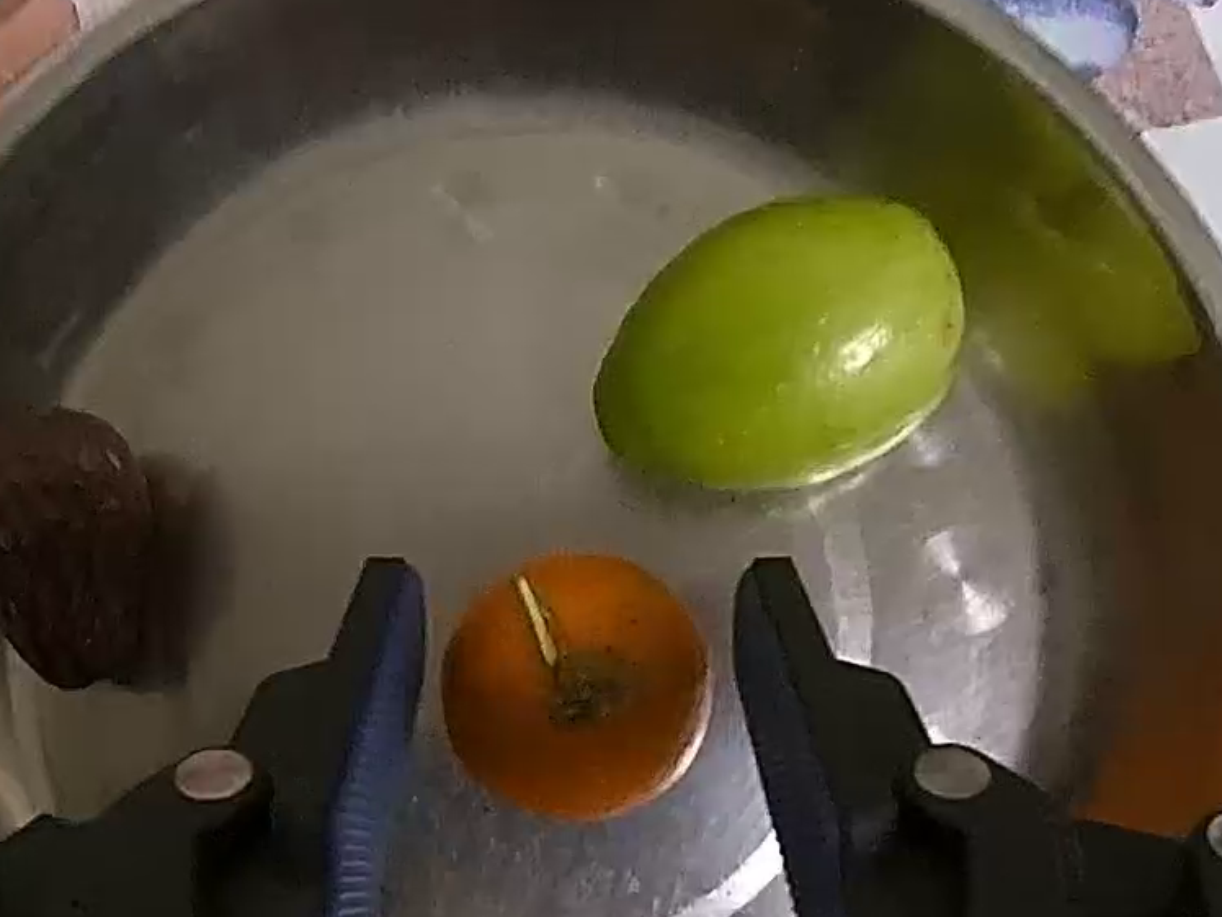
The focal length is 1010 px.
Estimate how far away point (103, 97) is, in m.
0.158
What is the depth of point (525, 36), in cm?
16.7
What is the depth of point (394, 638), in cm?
10.5
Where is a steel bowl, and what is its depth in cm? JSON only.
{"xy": [334, 221], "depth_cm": 17.4}
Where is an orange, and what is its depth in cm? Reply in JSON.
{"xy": [588, 738], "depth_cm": 11.4}
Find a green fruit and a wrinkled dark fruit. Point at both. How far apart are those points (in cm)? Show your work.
Green fruit: at (788, 347), depth ≈ 12.5 cm
Wrinkled dark fruit: at (53, 517), depth ≈ 13.5 cm
Offset across the image ≈ 10.9 cm
Depth offset = 13.5 - 12.5 = 1.0 cm
Total distance = √(offset across the image² + depth offset²) = √(10.9² + 1.0²) = 10.9 cm
